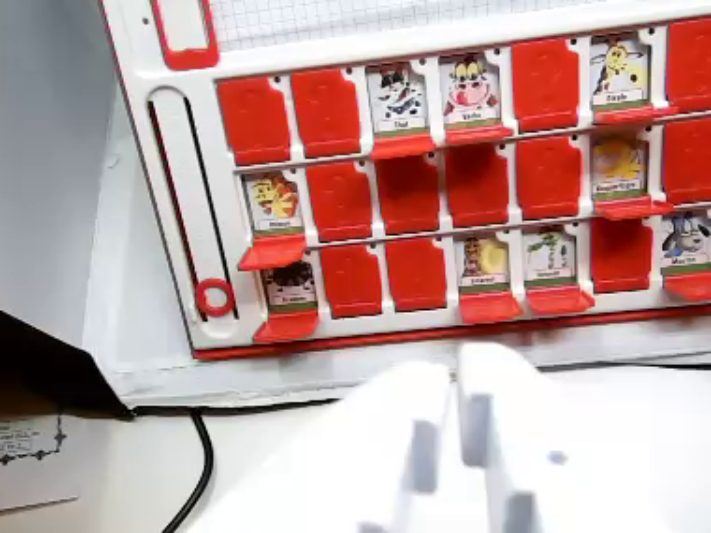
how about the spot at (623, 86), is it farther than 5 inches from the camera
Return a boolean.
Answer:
true
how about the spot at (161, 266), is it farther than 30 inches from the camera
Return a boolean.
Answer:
false
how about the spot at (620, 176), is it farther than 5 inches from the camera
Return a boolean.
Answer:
true
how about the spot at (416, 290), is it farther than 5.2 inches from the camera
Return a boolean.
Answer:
true
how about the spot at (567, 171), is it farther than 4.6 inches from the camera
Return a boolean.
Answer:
true
